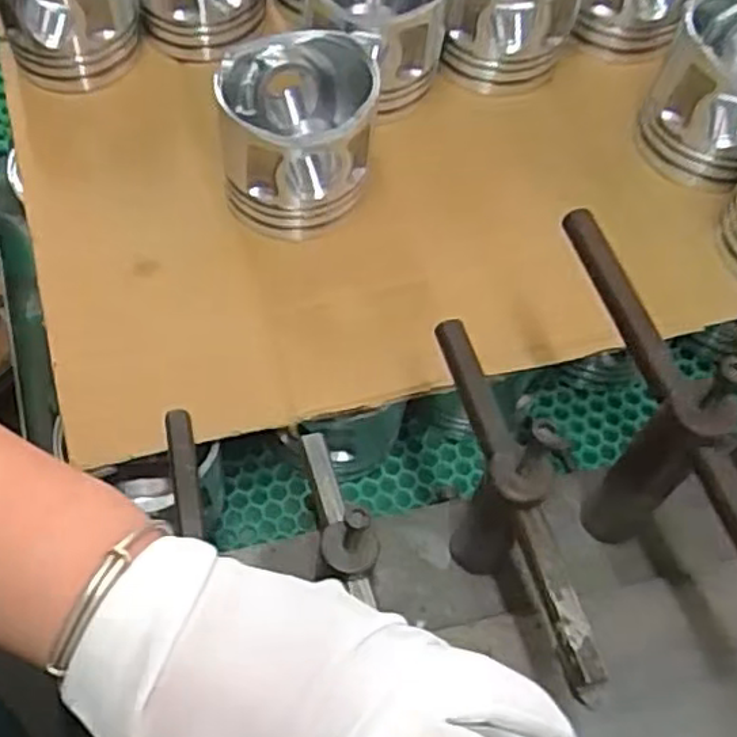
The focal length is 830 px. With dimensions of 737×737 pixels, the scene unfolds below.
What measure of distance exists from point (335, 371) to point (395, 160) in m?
0.157

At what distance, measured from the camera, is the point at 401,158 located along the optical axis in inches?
20.90

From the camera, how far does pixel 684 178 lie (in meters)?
0.538

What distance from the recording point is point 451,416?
1.676 feet

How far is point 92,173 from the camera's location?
0.519 metres

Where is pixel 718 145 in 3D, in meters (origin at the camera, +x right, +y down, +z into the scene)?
(0.190, -0.120, 0.507)

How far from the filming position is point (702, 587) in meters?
0.359

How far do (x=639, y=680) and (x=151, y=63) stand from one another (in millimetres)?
469

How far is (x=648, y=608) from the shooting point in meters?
0.346

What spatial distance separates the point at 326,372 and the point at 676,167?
252 millimetres

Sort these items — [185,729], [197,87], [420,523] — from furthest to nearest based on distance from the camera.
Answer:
[197,87]
[420,523]
[185,729]

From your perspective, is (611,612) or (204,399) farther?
(204,399)

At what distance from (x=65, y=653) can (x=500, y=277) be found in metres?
0.328

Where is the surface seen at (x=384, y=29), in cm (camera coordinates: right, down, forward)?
(0.6, -18.8, 49.4)

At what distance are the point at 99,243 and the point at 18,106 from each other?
0.137 metres

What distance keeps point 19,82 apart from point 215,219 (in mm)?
175

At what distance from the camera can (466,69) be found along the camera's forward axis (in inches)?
21.91

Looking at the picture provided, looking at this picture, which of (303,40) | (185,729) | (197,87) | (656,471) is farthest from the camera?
(197,87)

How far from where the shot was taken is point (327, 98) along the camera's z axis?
496mm

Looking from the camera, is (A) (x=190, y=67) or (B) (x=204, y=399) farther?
(A) (x=190, y=67)

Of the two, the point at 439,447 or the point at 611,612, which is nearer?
the point at 611,612

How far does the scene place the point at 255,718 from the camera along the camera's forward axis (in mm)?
215

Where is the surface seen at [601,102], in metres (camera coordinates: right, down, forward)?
(0.142, -0.163, 0.565)
